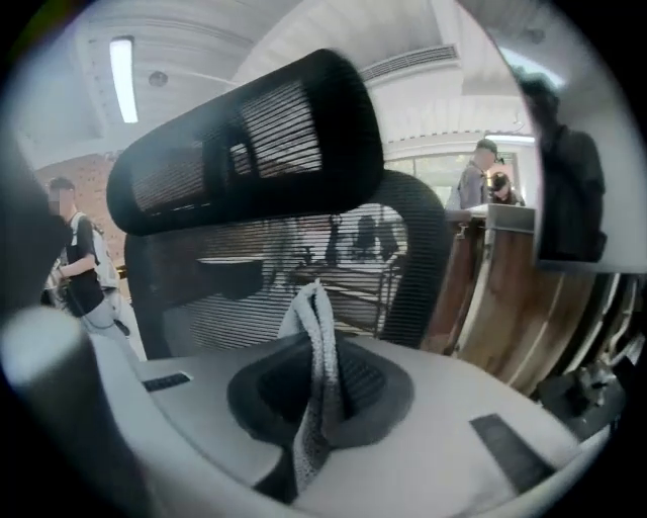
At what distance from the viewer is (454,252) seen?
450 mm

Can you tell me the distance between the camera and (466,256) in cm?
43.8

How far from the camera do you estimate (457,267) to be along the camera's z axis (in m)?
0.46

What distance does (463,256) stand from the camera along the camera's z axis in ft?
1.45

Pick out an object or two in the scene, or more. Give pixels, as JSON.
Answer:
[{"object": "grey cloth", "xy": [308, 312]}, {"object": "headrest", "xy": [243, 143]}]
